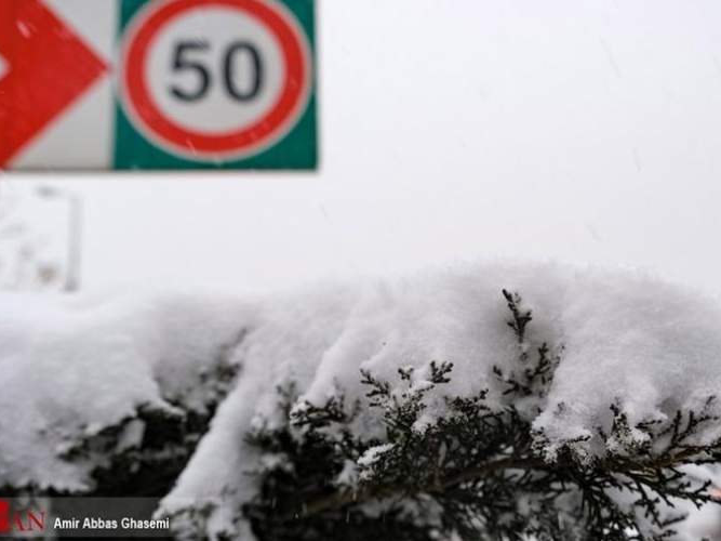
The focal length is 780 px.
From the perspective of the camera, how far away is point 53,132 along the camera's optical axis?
7.07ft

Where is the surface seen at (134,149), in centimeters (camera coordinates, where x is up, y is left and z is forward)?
(33, 62, 216)

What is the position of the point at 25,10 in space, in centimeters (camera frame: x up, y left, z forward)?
(72, 93, 218)

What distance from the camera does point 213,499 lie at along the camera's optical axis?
1.94 metres

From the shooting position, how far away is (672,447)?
1.40 metres

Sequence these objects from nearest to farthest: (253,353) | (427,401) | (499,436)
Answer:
(427,401), (499,436), (253,353)

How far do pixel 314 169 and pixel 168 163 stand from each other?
0.40m

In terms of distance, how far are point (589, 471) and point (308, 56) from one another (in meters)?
1.37

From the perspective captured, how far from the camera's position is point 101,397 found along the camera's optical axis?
198cm

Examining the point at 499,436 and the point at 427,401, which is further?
the point at 499,436

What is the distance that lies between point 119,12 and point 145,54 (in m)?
0.14

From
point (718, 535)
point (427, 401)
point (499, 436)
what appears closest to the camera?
point (427, 401)

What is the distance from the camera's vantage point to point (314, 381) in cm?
177

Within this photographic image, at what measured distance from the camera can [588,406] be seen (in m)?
1.40

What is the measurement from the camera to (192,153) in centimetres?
217

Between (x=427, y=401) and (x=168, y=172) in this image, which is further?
(x=168, y=172)

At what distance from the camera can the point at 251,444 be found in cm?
202

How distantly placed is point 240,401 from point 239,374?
0.11 m

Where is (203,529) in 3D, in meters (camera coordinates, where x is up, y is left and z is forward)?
(-0.65, 0.39, 1.95)

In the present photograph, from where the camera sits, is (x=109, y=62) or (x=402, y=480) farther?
(x=109, y=62)

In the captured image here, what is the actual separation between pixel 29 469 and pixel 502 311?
49.0 inches

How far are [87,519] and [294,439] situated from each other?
1.90ft

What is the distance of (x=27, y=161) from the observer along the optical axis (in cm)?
213
